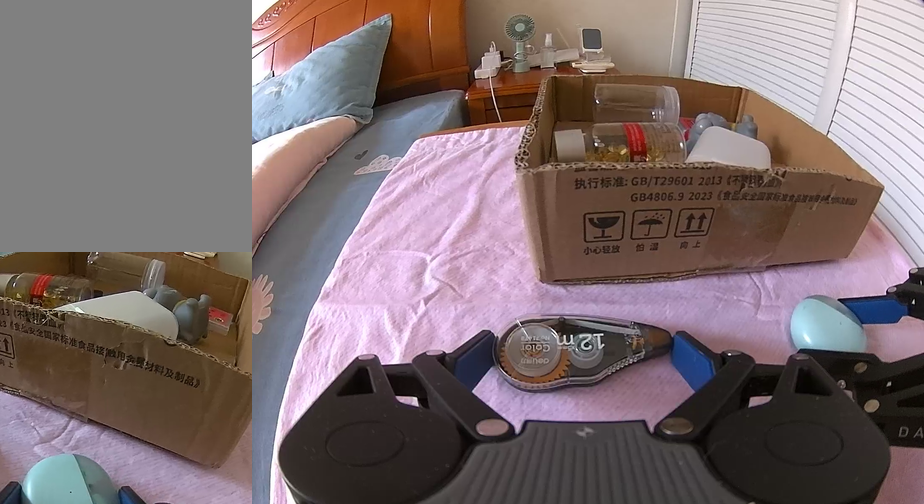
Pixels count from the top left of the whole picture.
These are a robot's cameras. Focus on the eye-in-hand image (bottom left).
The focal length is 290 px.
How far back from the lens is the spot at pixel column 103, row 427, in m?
0.198

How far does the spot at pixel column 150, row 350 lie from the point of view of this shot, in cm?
14.9

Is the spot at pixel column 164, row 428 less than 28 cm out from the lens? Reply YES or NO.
YES

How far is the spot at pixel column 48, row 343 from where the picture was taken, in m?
0.170

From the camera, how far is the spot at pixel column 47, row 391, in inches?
7.6

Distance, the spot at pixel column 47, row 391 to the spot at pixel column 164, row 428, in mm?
82

